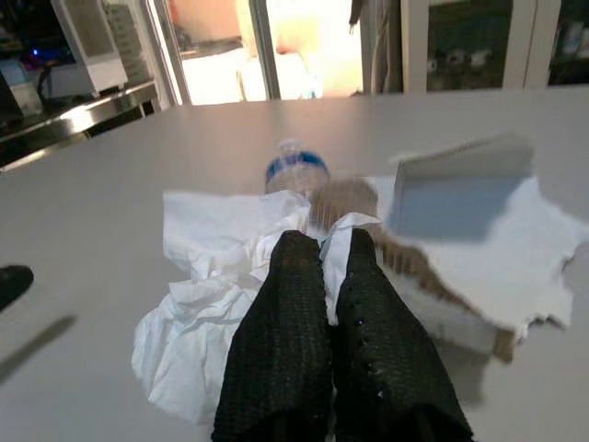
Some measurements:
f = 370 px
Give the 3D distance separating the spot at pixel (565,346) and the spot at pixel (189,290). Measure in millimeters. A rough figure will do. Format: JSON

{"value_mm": 158}

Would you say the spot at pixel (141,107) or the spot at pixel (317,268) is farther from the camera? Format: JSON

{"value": "spot at pixel (141,107)"}

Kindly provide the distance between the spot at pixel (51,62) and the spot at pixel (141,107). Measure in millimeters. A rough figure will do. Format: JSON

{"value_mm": 282}

